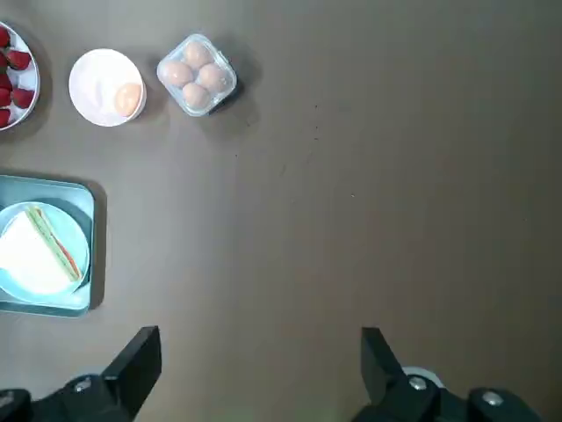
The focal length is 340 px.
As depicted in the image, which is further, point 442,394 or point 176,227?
point 176,227

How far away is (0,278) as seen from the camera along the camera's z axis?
2.016 ft

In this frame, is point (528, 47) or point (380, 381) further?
point (528, 47)

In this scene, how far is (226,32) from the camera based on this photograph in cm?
57.3

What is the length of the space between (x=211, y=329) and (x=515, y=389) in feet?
1.980

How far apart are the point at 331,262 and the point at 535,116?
439 millimetres

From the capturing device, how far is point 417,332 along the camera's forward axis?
2.116 ft

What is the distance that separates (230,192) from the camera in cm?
61.0

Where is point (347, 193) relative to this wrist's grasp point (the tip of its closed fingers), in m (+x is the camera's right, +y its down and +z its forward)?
(0.125, -0.088, 0.454)

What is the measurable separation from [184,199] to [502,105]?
583 millimetres

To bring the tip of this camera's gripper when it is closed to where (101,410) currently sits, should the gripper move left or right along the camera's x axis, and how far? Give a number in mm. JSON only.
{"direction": "left", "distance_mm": 34}

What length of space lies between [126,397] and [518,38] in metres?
0.739

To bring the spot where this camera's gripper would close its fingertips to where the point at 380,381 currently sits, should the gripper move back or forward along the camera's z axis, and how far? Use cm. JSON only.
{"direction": "back", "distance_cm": 4.5}

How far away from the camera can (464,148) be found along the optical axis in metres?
0.598

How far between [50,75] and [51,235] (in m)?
0.278

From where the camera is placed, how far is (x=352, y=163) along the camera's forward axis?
60.2 cm

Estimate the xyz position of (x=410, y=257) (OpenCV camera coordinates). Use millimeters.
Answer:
(237, 82, 625)

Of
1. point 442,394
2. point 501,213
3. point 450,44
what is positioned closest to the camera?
point 442,394

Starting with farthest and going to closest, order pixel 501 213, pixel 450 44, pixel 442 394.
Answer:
pixel 501 213 > pixel 450 44 > pixel 442 394

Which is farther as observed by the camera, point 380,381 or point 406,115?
point 406,115

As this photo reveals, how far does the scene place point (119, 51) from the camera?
1.895ft

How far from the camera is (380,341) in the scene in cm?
12.5

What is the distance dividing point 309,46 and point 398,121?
200 mm

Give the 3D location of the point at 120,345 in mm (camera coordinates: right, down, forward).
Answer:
(-311, 255, 650)

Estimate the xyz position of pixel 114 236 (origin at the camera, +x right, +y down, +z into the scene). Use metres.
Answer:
(-0.307, 0.045, 0.621)

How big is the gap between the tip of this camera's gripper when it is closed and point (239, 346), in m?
0.539

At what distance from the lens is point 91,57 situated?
21.67 inches
